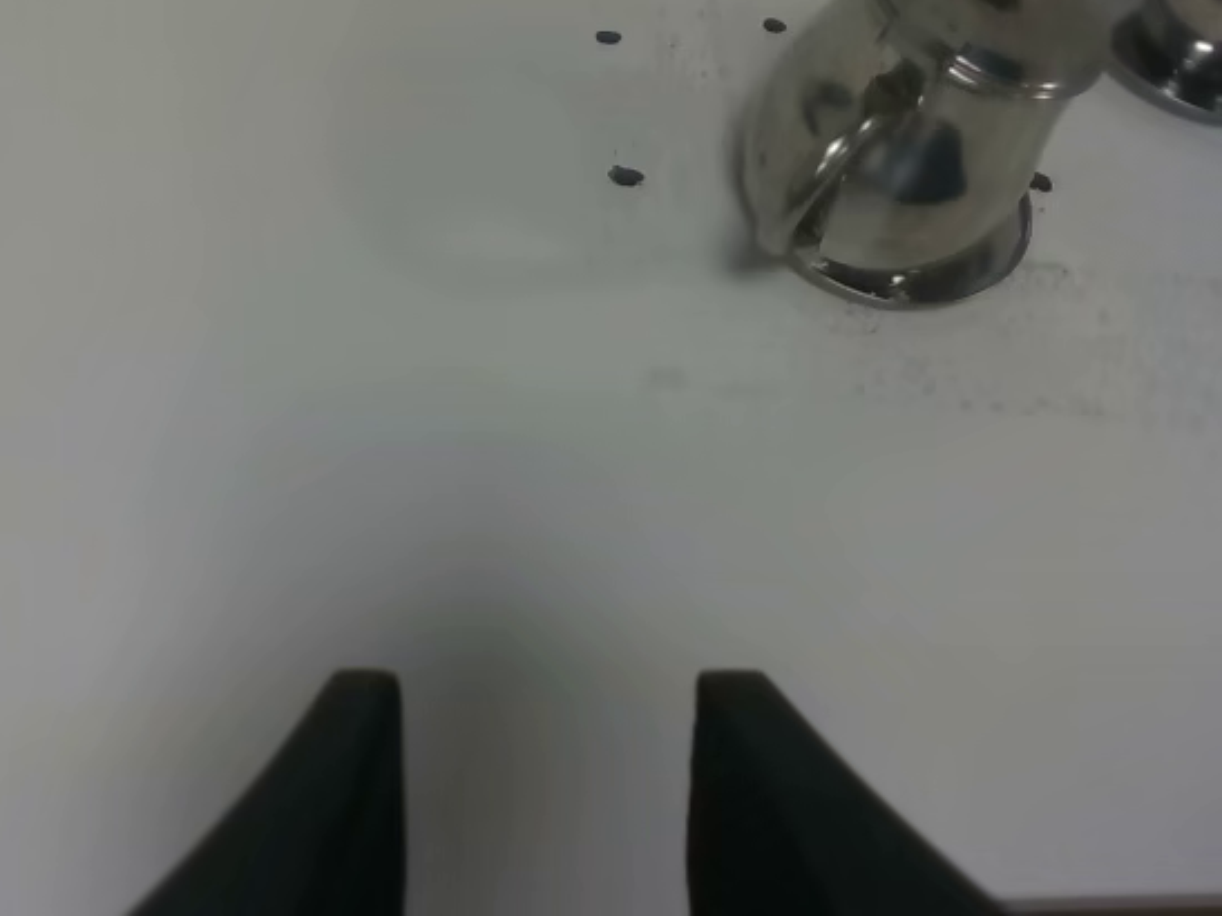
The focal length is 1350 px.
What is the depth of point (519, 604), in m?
0.36
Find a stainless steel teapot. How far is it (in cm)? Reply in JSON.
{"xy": [901, 121], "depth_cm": 37.2}
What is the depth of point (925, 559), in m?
0.38
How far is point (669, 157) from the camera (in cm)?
45.0
